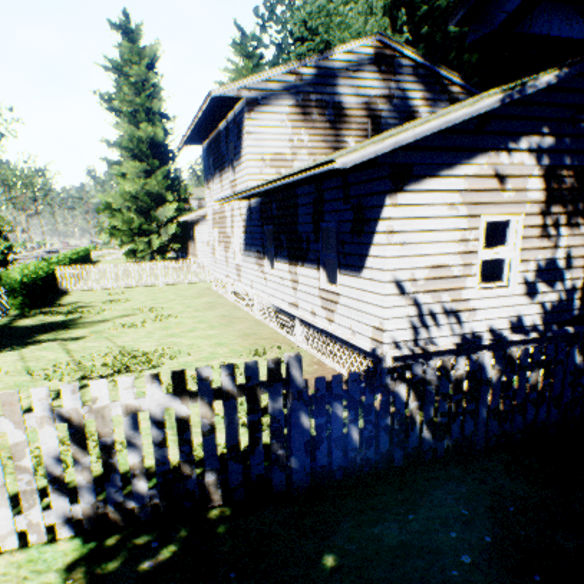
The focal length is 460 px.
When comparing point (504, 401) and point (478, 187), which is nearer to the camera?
point (504, 401)

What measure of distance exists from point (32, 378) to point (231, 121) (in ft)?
41.9

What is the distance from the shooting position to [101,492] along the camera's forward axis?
6.12 metres

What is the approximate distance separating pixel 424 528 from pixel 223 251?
65.0 ft

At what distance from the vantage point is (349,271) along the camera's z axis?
10.1m

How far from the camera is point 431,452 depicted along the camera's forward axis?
21.8 feet

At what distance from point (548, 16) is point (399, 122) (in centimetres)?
1829

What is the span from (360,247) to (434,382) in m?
3.83

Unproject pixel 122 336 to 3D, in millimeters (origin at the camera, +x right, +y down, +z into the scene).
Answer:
(-5960, 1633, 16051)

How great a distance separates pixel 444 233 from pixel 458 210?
0.51 metres

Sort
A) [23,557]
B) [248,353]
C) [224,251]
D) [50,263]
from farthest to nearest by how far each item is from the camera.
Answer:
1. [50,263]
2. [224,251]
3. [248,353]
4. [23,557]

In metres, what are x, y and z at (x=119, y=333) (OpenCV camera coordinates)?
(-6.24, 1.58, 16.54)

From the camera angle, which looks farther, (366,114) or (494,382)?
(366,114)

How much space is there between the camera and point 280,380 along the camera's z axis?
5691 millimetres

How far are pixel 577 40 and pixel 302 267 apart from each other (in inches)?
417

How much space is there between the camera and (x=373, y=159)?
8.38 m

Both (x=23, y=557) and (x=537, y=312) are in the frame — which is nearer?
(x=23, y=557)

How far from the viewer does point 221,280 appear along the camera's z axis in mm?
25321

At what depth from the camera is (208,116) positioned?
20.1 m

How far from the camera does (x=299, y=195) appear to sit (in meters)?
12.8

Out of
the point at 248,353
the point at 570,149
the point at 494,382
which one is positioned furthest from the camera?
the point at 248,353

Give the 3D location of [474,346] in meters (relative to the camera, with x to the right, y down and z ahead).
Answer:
(3.87, 1.20, 9.71)

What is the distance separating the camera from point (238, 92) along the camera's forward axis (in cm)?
1732
